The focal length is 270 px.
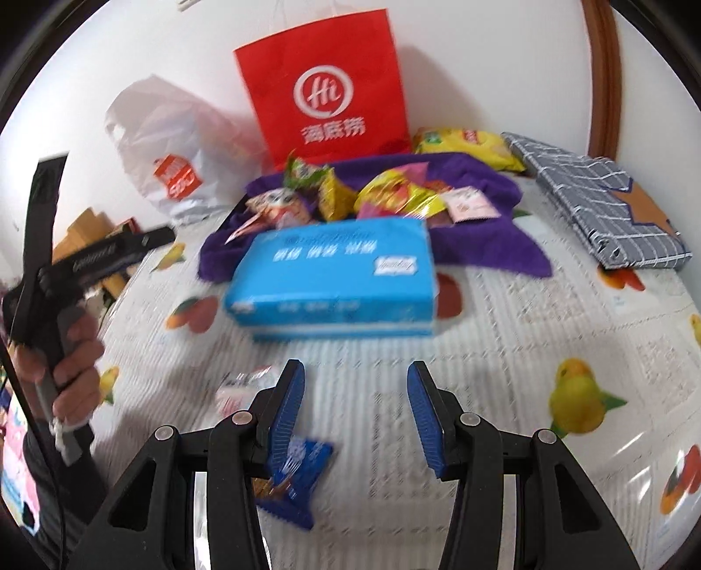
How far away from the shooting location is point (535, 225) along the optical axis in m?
0.257

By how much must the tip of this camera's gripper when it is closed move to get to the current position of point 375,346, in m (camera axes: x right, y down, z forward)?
(0.014, 0.000, 0.075)

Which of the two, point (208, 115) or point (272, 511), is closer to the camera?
point (272, 511)

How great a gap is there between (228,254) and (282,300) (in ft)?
0.441

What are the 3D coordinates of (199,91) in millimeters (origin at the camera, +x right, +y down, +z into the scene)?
(-327, -430, 365)

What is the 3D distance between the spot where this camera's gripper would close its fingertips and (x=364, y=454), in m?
0.064

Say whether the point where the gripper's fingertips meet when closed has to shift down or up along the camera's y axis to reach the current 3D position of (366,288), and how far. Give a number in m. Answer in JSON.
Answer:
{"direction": "up", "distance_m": 0.043}

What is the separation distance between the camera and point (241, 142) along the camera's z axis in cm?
37.8

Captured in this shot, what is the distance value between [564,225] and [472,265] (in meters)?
0.164

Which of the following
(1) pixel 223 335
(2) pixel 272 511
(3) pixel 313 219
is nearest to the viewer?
(2) pixel 272 511

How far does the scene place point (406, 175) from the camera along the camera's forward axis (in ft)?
0.799

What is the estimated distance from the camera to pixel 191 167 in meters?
0.348

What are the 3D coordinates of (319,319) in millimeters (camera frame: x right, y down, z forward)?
(-26, 15, 188)

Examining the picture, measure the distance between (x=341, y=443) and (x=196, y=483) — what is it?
0.122 metres

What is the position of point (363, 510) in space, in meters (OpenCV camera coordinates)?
(0.005, 0.124, 0.123)

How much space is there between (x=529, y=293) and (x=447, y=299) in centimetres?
7.7

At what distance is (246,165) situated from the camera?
1.287 feet

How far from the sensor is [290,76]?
0.916 ft

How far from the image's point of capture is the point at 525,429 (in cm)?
13.6

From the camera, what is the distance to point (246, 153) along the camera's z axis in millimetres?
388

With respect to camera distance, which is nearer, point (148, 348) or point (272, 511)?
point (272, 511)

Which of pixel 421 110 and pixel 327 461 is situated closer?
pixel 327 461

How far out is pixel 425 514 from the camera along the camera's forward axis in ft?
0.374

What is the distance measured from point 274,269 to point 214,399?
0.396ft

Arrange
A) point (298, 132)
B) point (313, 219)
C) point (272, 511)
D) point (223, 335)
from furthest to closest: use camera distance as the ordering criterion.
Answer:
point (298, 132) → point (313, 219) → point (223, 335) → point (272, 511)

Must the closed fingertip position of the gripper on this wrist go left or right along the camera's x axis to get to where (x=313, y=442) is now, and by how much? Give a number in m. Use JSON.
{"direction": "left", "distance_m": 0.028}

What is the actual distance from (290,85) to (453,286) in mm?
352
